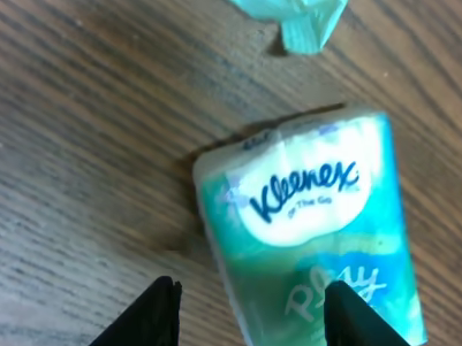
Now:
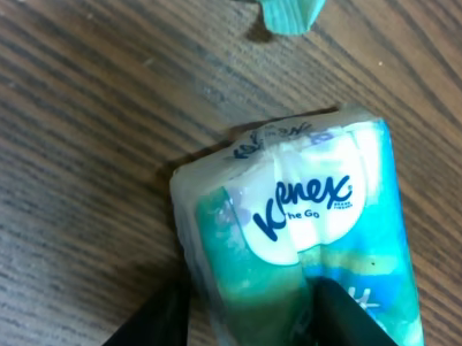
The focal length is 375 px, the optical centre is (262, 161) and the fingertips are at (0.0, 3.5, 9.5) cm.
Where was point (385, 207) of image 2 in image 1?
[387, 190]
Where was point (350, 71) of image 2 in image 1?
[358, 82]
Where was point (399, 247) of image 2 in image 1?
[399, 230]
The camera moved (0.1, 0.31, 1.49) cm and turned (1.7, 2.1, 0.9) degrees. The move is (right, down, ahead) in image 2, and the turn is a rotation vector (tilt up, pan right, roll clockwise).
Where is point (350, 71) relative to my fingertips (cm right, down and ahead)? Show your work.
Match in image 1: (358, 82)
Lens distortion: small
With the camera's turn undone = (358, 82) rotated by (-1.7, -2.1, -0.9) degrees = (342, 93)
Parallax in y = 93 − 71 = 22 px
Pixels from centre = 93 − 161 = -68 px
Depth = (focal length × move down − pixels from centre × move ahead) ÷ parallax = (375 × 0.31 − (-68) × 1.49) ÷ 22 = (116.25 − (-101.32)) ÷ 22 = 217.57 ÷ 22 = 9.9 cm
Right of the camera = (x − centre x) × depth ÷ focal length = (350 − 262) × 9.9 ÷ 375 = 2.3 cm
Down from the camera = (y − centre y) × depth ÷ focal length = (71 − 161) × 9.9 ÷ 375 = -2.4 cm
Offset = (right, down, depth) − fingertips = (2.3, -2.4, 9.9) − (0.0, 3.5, 9.5) = (2.3, -5.9, 0.4) cm
Between the fingers? no
